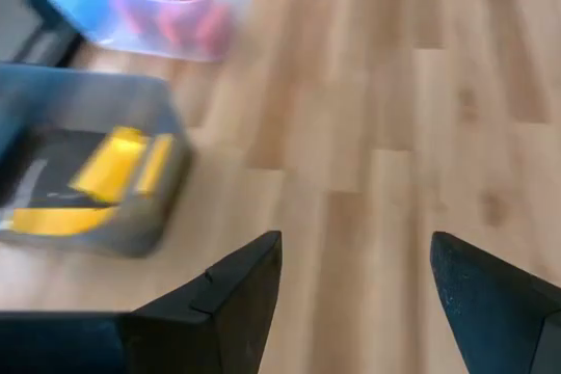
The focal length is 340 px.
Measured sideways from the fingers, the position of the smooth yellow bar located at (159,155) is 14.7 cm to the left.
In the gripper's forward direction, the gap from the tips to the yellow bar block located at (102,178) measures 18.9 cm.
The sideways correction needed to align the end effector with the yellow bar block located at (102,178) is 21.8 cm to the left.
Depth-wise, along the approach, the smooth yellow bar located at (159,155) lies in front of the fingers by 16.2 cm.
